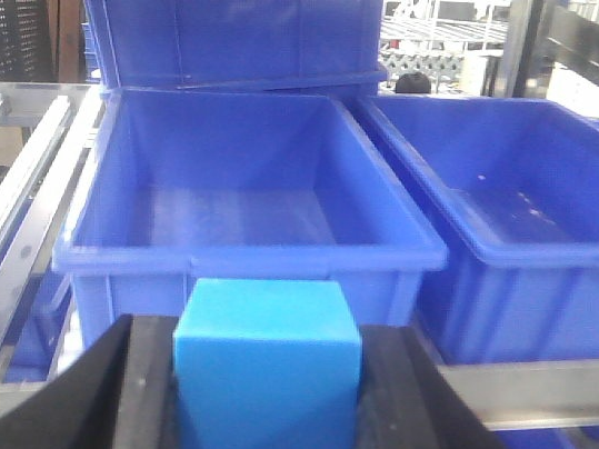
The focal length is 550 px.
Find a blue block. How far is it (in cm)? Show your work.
Pixel: (267, 367)
Edges: (178, 386), (357, 392)
Apparent span = sqrt((357 - 178)**2 + (392 - 386)**2) = 179 px
Physical span ~ 3.3 cm
Depth = focal length * physical span / apparent span = 550 * 3.3 / 179 = 10.1 cm
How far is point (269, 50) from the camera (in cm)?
86.9
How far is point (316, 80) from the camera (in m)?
0.892
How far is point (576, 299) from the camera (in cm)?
56.8
